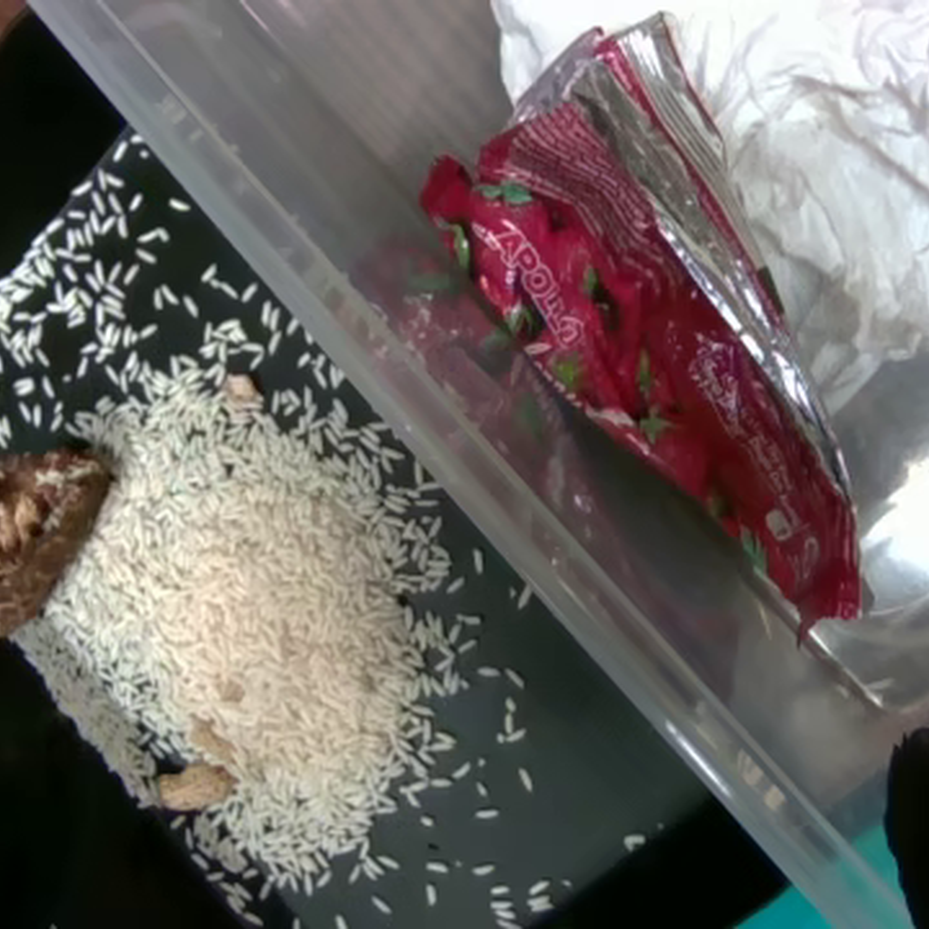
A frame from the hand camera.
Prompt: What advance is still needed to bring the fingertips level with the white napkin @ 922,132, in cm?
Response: Close to 10.5 centimeters.

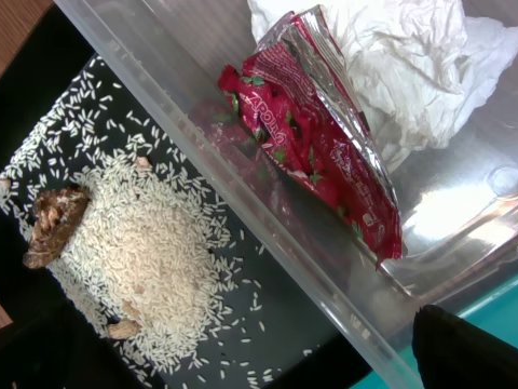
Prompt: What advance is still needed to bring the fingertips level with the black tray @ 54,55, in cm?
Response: Close to 17.3 centimeters.

